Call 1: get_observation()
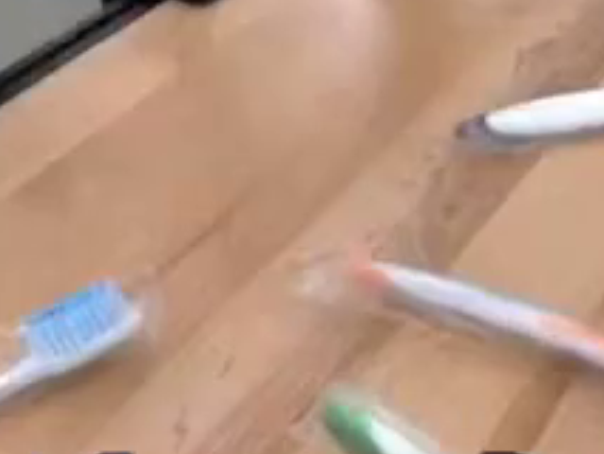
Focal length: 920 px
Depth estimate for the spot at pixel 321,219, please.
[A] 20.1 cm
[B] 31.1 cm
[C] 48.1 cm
[B] 31.1 cm
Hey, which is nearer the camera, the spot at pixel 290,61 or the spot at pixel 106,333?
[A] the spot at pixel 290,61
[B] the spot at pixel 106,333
[B] the spot at pixel 106,333
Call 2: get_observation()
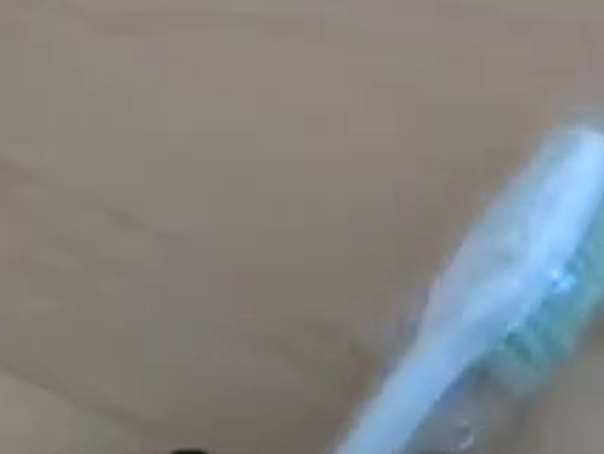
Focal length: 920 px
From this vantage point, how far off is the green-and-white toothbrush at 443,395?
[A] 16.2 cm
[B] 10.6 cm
[B] 10.6 cm
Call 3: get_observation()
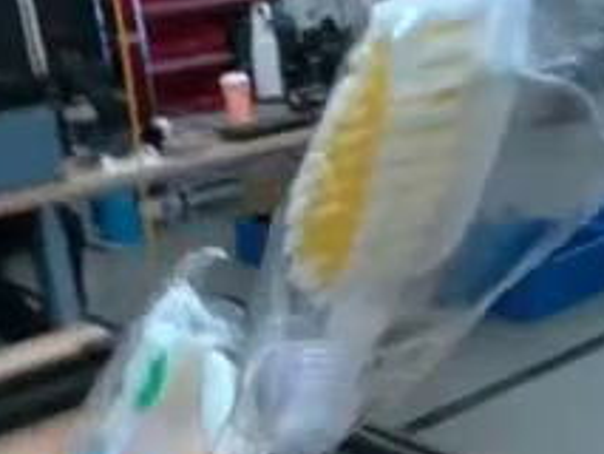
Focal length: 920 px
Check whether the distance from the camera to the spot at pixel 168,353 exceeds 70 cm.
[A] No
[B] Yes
[A] No
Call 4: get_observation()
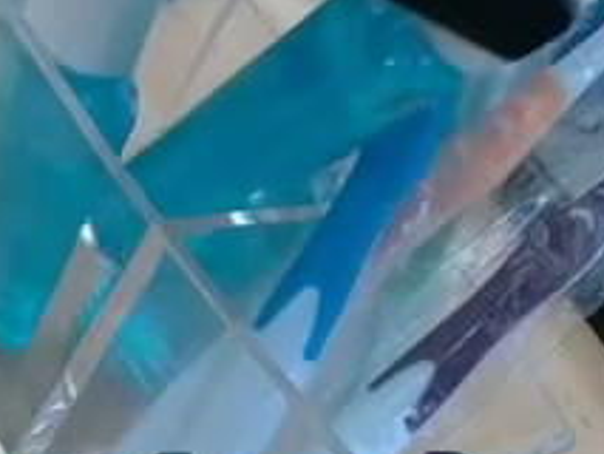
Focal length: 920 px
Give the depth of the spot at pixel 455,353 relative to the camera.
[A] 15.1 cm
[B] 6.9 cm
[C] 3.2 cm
[A] 15.1 cm
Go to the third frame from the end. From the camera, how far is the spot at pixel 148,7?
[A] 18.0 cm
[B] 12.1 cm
[B] 12.1 cm
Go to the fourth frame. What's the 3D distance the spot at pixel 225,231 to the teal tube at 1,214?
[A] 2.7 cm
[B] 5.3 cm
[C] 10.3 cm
[B] 5.3 cm
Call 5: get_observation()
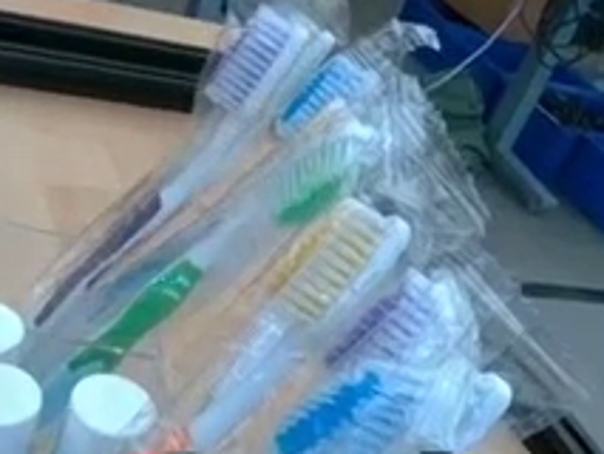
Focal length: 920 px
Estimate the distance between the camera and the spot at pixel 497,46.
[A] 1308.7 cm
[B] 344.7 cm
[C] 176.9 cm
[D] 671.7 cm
[B] 344.7 cm
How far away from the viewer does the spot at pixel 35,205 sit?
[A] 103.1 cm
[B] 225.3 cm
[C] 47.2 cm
[C] 47.2 cm
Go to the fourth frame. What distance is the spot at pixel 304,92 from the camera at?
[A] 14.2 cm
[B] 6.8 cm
[A] 14.2 cm
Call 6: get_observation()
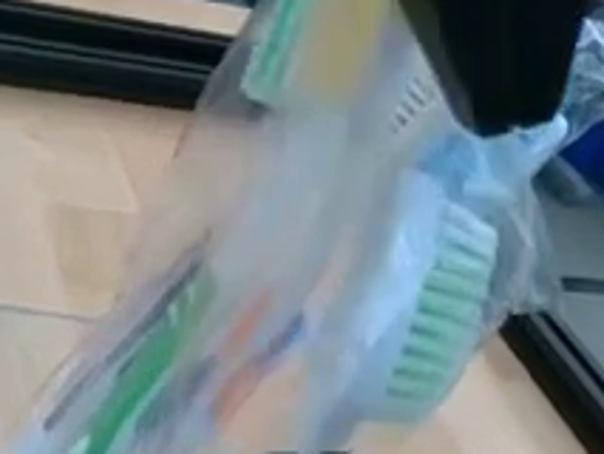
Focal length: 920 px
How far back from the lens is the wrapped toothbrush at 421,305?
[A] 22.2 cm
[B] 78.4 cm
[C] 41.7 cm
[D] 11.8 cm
[D] 11.8 cm
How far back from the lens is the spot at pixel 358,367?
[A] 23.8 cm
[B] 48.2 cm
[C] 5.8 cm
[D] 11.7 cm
[D] 11.7 cm
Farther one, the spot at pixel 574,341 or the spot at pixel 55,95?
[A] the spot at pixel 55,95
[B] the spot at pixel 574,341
[A] the spot at pixel 55,95
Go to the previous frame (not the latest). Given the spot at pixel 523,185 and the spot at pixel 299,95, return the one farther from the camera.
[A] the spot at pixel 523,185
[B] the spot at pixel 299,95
[A] the spot at pixel 523,185
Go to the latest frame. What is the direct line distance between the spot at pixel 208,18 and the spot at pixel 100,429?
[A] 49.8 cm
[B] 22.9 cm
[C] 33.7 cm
[A] 49.8 cm
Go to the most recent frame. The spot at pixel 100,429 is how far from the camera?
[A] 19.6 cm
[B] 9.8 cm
[A] 19.6 cm
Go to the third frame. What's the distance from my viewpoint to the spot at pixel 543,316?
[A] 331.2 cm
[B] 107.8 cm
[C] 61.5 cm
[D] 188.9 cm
[A] 331.2 cm
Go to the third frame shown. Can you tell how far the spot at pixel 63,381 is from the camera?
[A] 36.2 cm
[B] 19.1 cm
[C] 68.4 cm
[C] 68.4 cm
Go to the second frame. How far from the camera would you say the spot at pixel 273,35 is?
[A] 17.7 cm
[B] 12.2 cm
[B] 12.2 cm
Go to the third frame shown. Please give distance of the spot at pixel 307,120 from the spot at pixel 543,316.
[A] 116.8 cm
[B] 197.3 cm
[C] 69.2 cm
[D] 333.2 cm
[A] 116.8 cm
